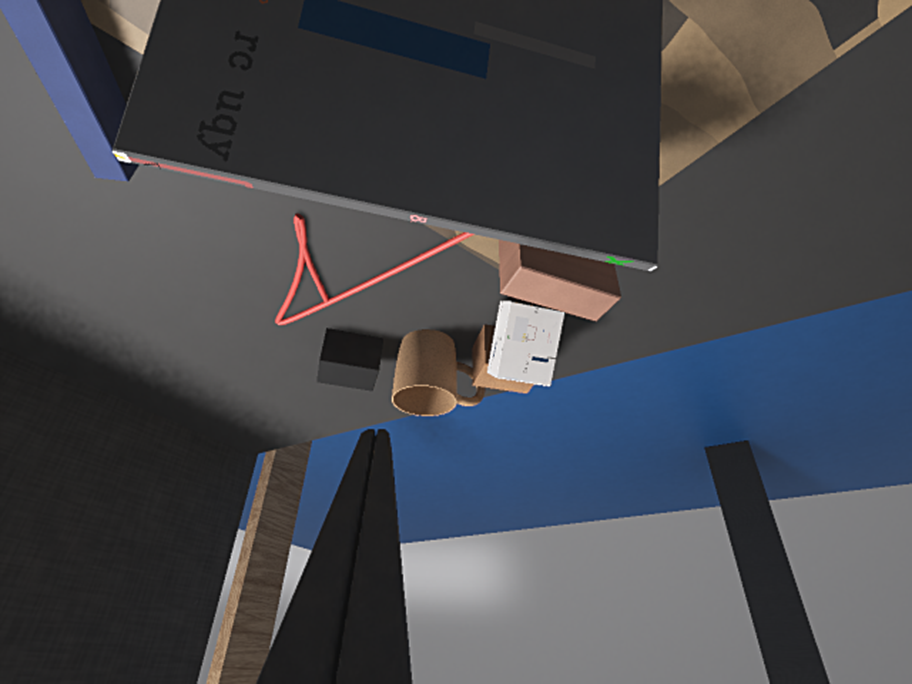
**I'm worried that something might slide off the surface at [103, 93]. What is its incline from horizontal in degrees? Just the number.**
90

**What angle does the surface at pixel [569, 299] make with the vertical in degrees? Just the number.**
90

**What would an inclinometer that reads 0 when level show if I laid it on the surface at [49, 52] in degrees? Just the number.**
0

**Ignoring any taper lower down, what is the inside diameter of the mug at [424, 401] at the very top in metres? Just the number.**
0.068

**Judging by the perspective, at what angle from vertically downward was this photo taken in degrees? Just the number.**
55

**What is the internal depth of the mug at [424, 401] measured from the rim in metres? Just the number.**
0.070

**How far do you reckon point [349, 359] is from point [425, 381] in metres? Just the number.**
0.093

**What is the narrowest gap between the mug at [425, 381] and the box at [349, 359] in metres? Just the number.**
0.018

